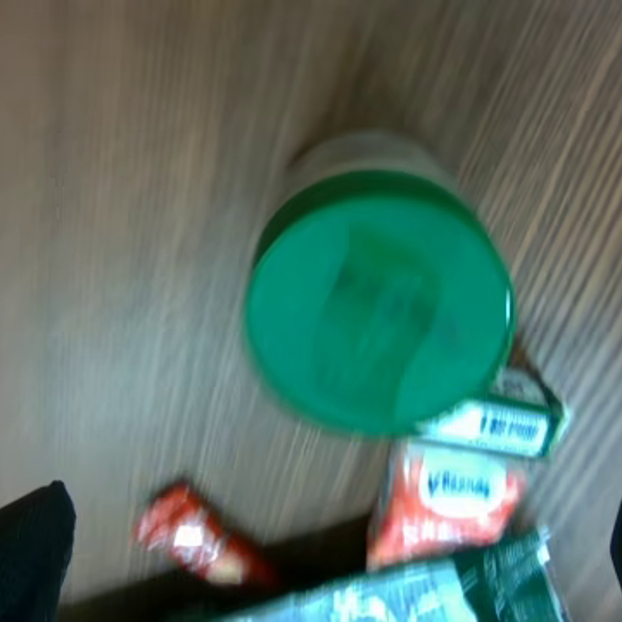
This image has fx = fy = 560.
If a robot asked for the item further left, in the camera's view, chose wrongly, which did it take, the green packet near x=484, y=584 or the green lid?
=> the green packet
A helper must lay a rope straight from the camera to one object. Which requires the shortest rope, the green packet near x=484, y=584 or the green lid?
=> the green lid
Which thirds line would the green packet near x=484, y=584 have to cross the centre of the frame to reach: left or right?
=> left
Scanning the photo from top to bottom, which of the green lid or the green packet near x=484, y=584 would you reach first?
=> the green lid
